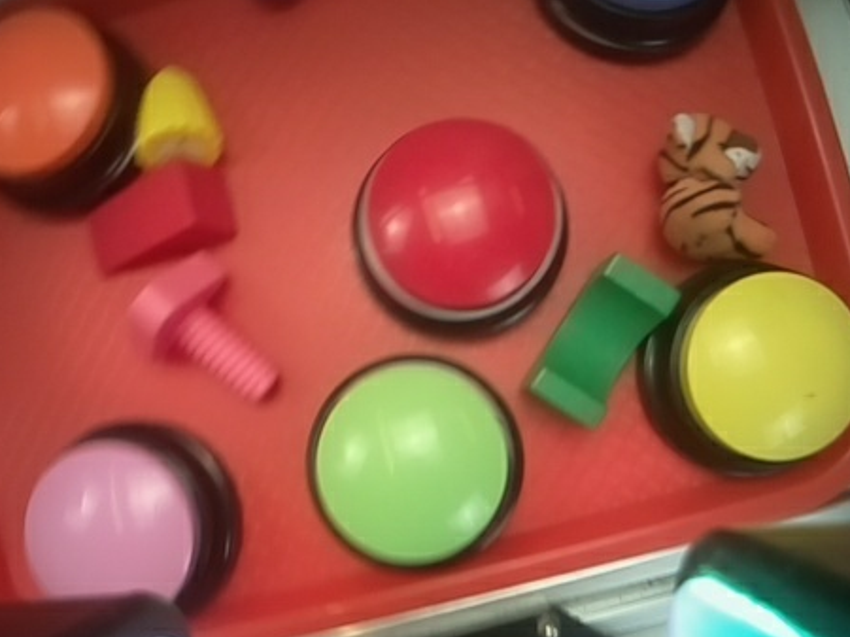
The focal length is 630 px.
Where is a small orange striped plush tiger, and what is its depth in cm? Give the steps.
Pixel: (707, 155)
Edge pixels: (713, 118), (719, 258)
Size in pixels = √((719 - 713)² + (258 - 118)²) = 140 px
Actual size ≈ 5.3 cm
Depth = focal length · actual size / size in pixels = 630 · 5.3 / 140 = 23.9 cm
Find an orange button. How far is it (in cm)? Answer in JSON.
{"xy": [31, 97], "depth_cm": 23.5}
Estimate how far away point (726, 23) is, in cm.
26.1
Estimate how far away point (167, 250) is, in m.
0.260
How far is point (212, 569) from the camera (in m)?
0.250
